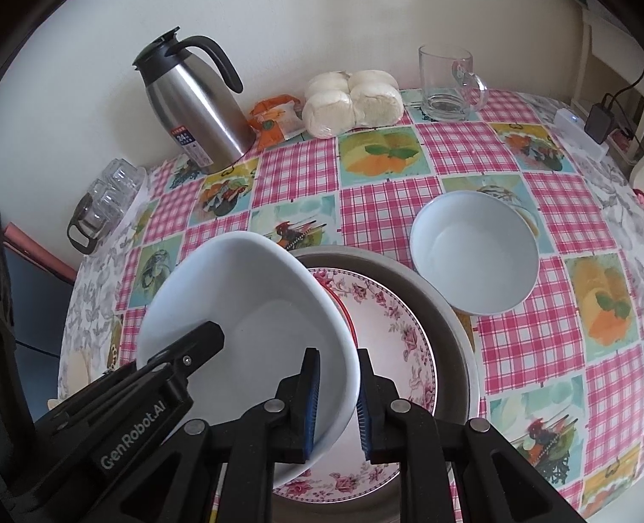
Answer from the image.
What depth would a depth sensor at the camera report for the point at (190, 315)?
5.2 inches

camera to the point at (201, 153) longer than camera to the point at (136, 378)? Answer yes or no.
yes

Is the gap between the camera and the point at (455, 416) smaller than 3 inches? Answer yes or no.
no

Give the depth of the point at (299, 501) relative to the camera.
5.1 inches

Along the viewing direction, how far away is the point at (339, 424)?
2.9 inches

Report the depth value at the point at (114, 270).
16.3 inches

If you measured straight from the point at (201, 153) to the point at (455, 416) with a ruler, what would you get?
19.0 inches

